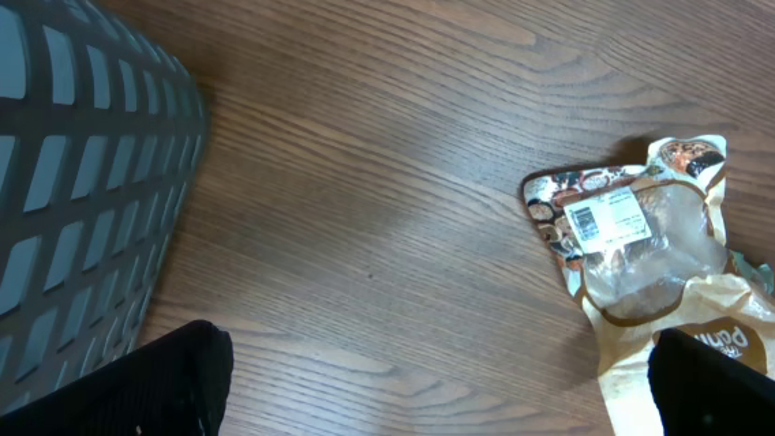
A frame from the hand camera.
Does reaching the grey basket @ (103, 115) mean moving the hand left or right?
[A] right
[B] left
B
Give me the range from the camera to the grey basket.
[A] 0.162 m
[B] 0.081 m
A
